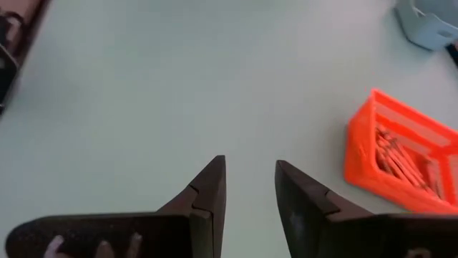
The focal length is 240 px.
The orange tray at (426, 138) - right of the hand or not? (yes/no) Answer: yes
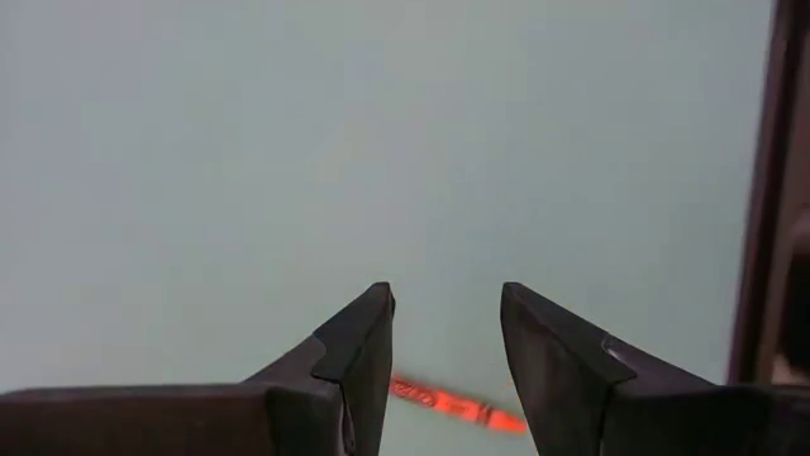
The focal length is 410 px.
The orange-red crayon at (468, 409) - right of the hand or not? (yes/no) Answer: yes
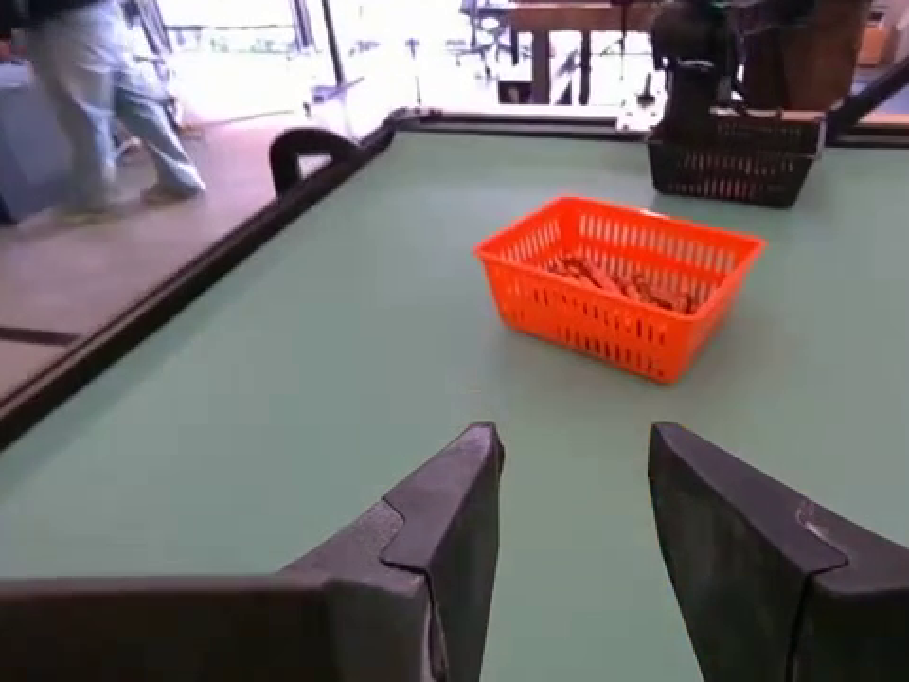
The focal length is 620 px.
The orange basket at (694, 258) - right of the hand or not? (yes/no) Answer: yes
